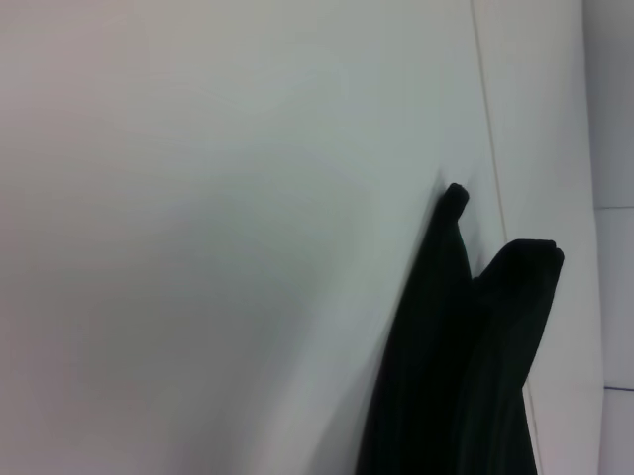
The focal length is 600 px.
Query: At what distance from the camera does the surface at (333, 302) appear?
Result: I'd say 7.2 in.
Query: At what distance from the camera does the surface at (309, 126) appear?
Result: I'd say 6.7 in.
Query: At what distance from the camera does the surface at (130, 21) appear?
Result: I'd say 4.3 in.
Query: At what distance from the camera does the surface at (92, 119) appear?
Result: I'd say 4.0 in.
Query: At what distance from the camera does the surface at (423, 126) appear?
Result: I'd say 10.2 in.
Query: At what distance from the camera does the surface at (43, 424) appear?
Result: I'd say 3.7 in.
